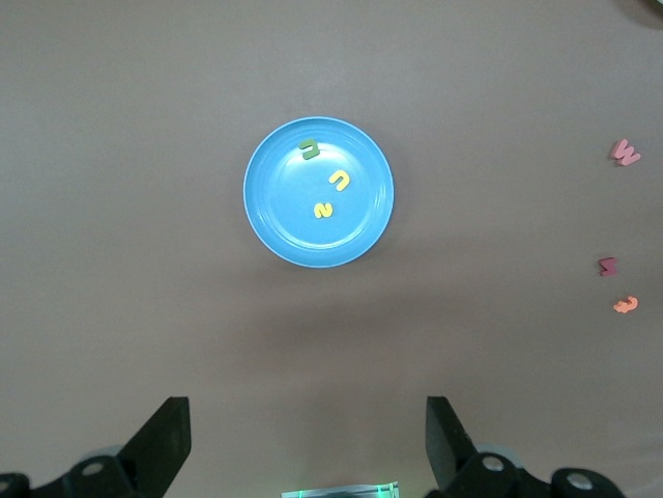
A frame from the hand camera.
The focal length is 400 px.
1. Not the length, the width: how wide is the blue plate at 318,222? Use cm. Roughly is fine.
20 centimetres.
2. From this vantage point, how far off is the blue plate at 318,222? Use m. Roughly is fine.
0.55 metres.
